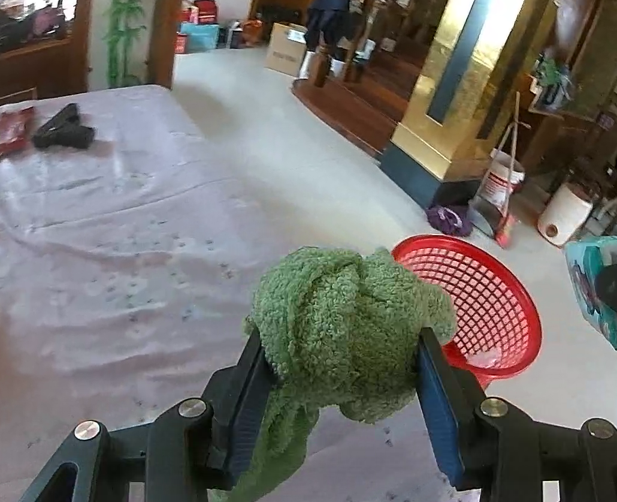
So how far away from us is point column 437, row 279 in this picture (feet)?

1.6

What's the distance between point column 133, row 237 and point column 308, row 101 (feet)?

9.0

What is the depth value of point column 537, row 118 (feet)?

6.5

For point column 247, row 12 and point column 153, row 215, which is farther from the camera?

point column 247, row 12

